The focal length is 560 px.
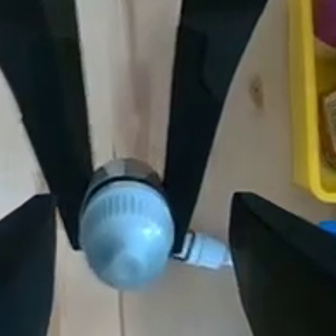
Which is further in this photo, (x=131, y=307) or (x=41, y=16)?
(x=131, y=307)

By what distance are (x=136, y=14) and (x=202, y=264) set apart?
0.148 meters

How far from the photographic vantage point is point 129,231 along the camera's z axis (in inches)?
3.95

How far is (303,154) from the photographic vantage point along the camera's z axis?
11.10 inches

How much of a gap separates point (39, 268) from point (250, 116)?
252mm

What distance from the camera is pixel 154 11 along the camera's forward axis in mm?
330

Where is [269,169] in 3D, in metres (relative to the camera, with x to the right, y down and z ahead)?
(0.056, 0.000, 0.323)

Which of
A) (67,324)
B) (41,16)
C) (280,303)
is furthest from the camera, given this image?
(67,324)

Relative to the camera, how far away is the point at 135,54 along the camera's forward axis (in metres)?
0.324

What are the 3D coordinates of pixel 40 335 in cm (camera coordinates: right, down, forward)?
(-2.1, 2.7, 9.2)

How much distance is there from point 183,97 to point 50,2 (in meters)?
0.035

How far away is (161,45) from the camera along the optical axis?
1.074 feet

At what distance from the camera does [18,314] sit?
7.6cm

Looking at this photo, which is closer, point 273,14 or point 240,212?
point 240,212

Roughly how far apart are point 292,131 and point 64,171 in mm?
223

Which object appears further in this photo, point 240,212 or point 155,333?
point 155,333

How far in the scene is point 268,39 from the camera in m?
0.336

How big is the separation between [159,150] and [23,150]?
76 millimetres

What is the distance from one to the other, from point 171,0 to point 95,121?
0.087 meters

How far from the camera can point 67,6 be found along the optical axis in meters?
0.132

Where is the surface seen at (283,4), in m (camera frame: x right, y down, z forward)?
(0.068, -0.099, 0.341)

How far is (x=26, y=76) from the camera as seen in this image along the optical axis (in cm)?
11.7

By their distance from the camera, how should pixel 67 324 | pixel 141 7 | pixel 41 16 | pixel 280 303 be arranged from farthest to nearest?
pixel 141 7 → pixel 67 324 → pixel 41 16 → pixel 280 303
